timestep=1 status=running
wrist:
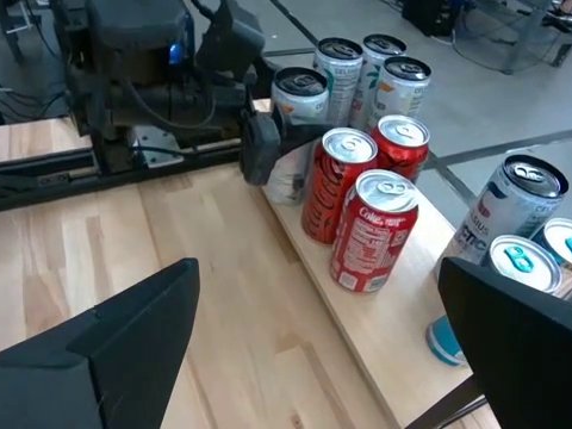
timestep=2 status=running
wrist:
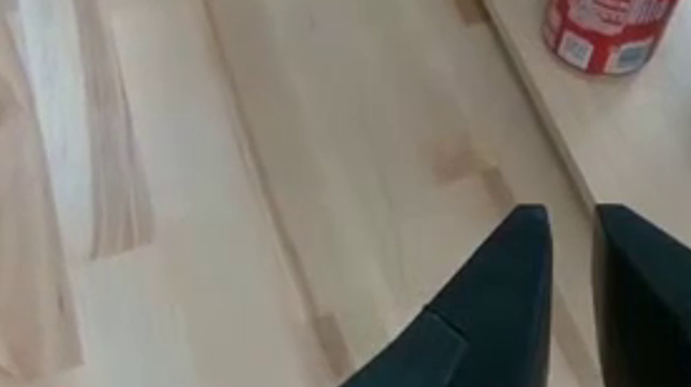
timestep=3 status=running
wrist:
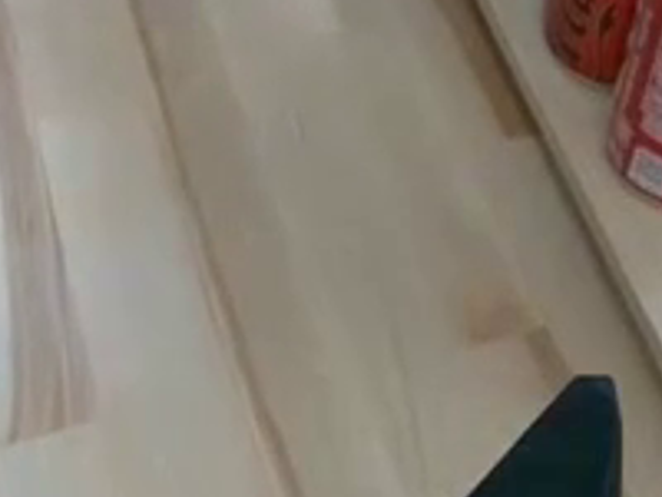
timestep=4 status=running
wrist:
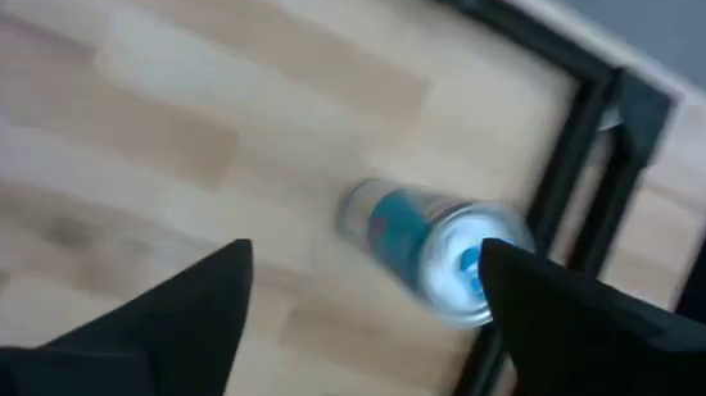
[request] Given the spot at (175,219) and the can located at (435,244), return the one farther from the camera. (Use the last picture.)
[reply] spot at (175,219)
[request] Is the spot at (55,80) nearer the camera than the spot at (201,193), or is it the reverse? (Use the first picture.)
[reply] spot at (201,193)
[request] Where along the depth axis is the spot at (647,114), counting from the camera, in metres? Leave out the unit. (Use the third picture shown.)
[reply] 0.387
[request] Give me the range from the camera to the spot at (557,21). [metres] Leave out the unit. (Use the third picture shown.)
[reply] 0.450
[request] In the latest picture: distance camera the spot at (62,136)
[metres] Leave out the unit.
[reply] 0.244
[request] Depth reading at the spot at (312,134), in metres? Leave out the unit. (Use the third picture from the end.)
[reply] 0.460
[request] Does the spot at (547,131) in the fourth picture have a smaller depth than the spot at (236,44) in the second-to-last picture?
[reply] Yep
